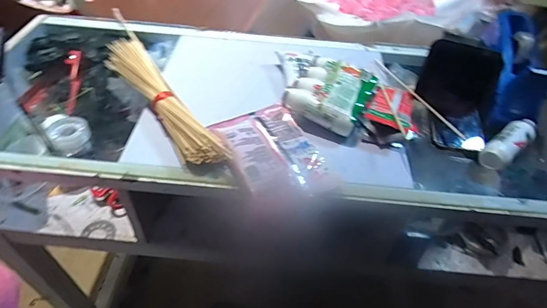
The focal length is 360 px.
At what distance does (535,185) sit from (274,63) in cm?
44.5

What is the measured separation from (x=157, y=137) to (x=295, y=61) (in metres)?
0.266

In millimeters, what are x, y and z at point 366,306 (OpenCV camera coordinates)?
(309, 503, 1195)

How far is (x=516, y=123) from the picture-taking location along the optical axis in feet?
1.727

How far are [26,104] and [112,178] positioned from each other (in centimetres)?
35.4

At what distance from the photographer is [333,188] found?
0.462 meters

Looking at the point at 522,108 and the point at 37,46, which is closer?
the point at 522,108

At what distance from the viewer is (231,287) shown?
4.158 feet

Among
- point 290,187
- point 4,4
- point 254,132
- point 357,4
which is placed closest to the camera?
point 290,187

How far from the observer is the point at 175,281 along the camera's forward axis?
3.922 feet

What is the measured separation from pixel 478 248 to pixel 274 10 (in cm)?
90.0

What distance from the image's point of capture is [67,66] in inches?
27.12

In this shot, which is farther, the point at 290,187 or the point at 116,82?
the point at 116,82

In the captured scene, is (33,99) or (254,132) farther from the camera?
(33,99)

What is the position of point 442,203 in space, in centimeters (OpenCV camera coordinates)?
(22.0, 6.5, 47.2)

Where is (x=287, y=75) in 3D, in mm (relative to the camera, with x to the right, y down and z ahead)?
(23, -136, 625)

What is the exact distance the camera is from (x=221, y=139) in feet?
1.576

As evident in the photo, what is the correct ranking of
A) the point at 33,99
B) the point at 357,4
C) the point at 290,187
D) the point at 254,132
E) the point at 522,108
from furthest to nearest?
1. the point at 357,4
2. the point at 33,99
3. the point at 522,108
4. the point at 254,132
5. the point at 290,187

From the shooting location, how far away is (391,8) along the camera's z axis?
922mm

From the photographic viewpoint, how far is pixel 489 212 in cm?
46.7

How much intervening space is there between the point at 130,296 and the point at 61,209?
1.888 feet

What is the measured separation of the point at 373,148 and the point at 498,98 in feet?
0.734

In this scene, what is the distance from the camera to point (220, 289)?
1.250m
